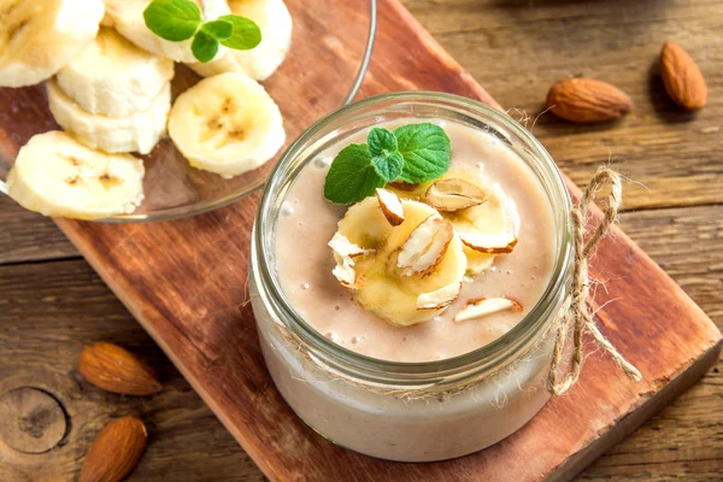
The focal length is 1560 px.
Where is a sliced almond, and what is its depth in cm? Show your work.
Location: (486, 307)
Opposite edges: (457, 313), (518, 303)
Size in pixels = sqrt((518 - 457)^2 + (313 - 303)^2) = 62 px
True size: about 1.5 cm
Depth = focal length * true size / size in pixels = 1560 * 1.5 / 62 = 37.7 cm
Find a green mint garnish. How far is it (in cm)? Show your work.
Location: (388, 162)
Opposite edges: (324, 184), (448, 140)
Size in pixels = sqrt((448 - 324)^2 + (184 - 140)^2) = 132 px
True size: about 3.2 cm
Depth = focal length * true size / size in pixels = 1560 * 3.2 / 132 = 37.8 cm
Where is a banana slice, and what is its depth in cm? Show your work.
Location: (74, 178)
Opposite edges: (10, 170), (142, 189)
Size in pixels = sqrt((142 - 10)^2 + (189 - 170)^2) = 133 px
True size: about 3.8 cm
Depth = focal length * true size / size in pixels = 1560 * 3.8 / 133 = 44.6 cm
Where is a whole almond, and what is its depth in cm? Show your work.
Location: (587, 100)
Opposite edges: (547, 98), (632, 104)
Size in pixels = sqrt((632 - 547)^2 + (104 - 98)^2) = 85 px
True size: about 2.6 cm
Depth = focal length * true size / size in pixels = 1560 * 2.6 / 85 = 47.7 cm
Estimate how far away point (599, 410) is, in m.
0.417
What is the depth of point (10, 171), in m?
0.444
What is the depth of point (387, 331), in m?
0.369
